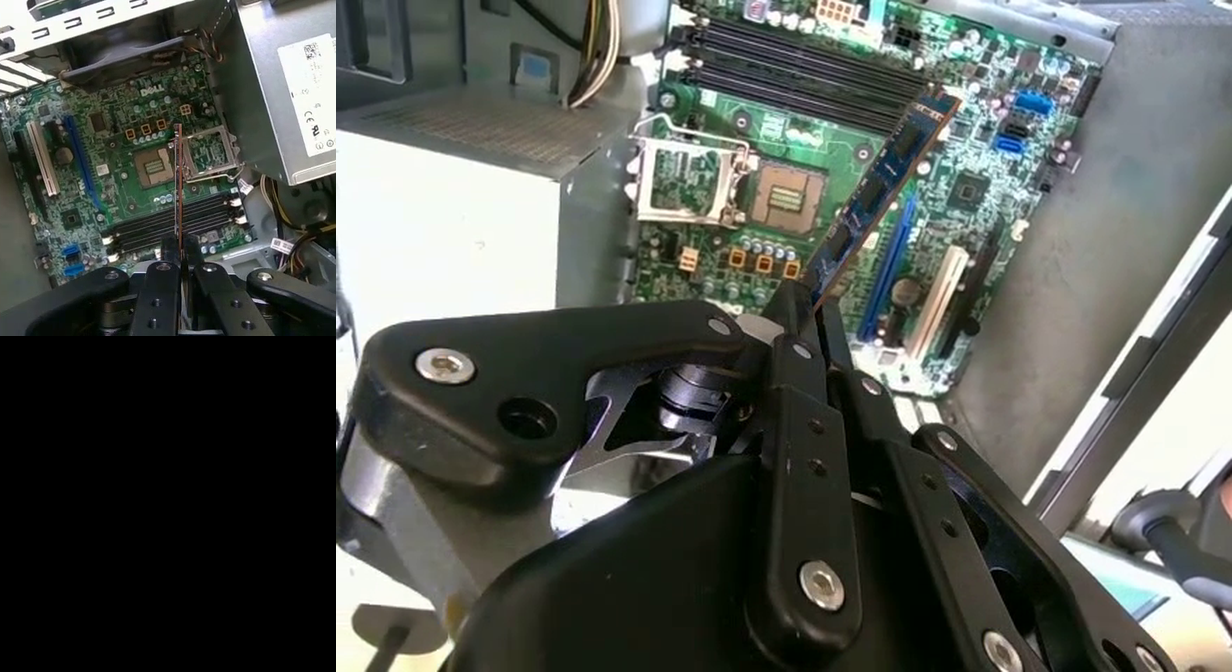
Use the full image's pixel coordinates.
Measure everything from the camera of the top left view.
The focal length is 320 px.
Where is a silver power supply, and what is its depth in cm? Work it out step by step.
Pixel: (317, 103)
Edges: (279, 5), (325, 174)
Span in the image = √((325 - 279)² + (174 - 5)²) = 175 px
True span ≈ 12.1 cm
Distance from the camera = focal length · true span / span in the image = 320 · 12.1 / 175 = 22.1 cm
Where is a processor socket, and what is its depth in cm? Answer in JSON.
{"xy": [156, 165], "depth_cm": 36.5}
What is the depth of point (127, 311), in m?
0.102
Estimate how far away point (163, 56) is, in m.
0.259
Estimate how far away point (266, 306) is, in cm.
10.1
